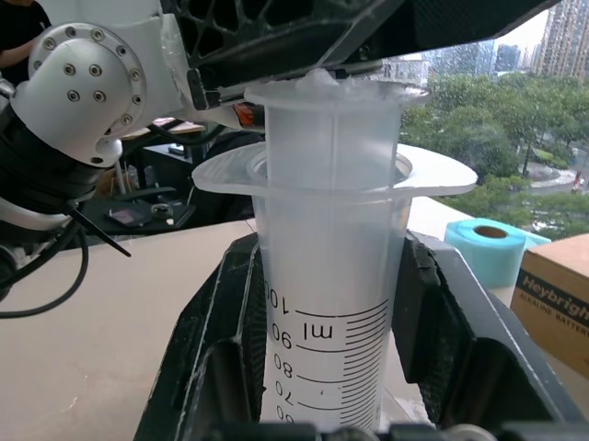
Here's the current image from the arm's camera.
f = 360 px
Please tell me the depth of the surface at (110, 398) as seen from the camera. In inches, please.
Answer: Maybe 12.1 inches.
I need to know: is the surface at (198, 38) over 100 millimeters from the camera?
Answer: No
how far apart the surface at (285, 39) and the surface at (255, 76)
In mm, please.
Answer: Around 11 millimeters, point to point.
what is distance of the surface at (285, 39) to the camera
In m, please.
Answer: The surface at (285, 39) sits about 0.064 meters away.
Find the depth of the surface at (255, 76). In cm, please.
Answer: Close to 7.2 centimeters.
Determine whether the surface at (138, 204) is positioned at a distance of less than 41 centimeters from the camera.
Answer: No
